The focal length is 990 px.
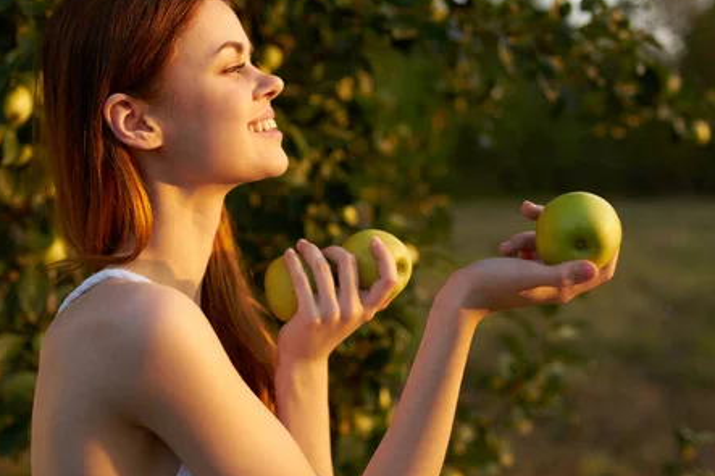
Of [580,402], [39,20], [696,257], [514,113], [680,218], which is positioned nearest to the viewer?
[39,20]

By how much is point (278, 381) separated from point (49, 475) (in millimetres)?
331

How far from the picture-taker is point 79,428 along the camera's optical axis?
107cm

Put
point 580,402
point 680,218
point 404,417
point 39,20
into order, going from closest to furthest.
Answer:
point 404,417, point 39,20, point 580,402, point 680,218

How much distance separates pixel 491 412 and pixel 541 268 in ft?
14.0

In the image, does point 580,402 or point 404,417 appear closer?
point 404,417

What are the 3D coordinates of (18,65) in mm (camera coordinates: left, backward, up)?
(520, -1496, 265)

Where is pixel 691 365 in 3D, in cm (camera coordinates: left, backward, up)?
(-208, -628, -79)

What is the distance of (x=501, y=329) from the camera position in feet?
24.9

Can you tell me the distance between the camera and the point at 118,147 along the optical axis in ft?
3.97

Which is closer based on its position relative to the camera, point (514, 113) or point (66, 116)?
point (66, 116)

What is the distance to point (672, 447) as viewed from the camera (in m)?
4.69

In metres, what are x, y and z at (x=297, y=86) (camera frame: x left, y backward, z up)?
(0.12, -1.95, 0.30)

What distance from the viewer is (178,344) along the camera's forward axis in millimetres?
1053

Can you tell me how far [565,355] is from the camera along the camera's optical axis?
7.56 feet

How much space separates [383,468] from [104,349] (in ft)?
1.11

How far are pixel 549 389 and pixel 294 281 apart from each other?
4.44 feet

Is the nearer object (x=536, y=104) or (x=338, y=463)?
(x=338, y=463)

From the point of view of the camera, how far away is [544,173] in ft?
81.4

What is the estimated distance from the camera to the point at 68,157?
1237 mm

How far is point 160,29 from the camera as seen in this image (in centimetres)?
118

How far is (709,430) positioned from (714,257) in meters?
6.83

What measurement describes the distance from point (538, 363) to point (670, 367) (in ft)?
13.8
